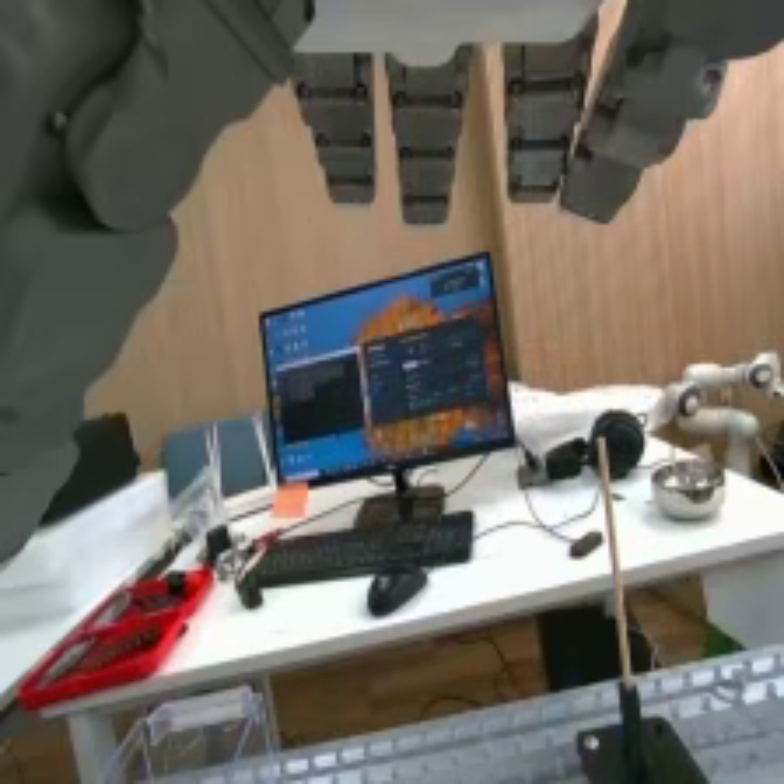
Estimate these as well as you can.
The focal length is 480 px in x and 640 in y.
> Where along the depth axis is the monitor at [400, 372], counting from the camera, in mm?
1054 mm
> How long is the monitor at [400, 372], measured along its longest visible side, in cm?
51.8 cm
